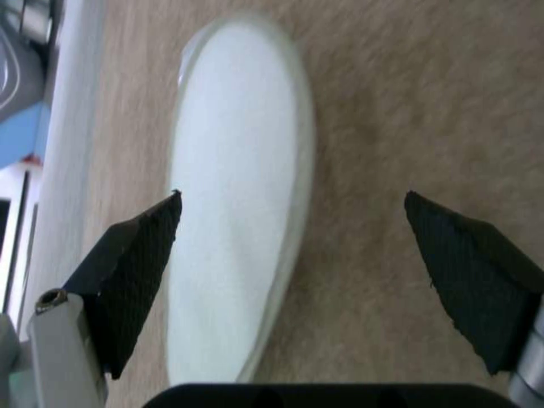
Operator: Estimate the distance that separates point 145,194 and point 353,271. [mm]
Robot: 343 mm.
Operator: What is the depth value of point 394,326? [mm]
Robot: 138 mm.
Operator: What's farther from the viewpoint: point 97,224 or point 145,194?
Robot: Point 97,224.
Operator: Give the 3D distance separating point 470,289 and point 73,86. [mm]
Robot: 1561 mm.
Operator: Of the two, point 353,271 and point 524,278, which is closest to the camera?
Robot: Point 524,278.
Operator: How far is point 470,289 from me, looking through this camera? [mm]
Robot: 85 mm.
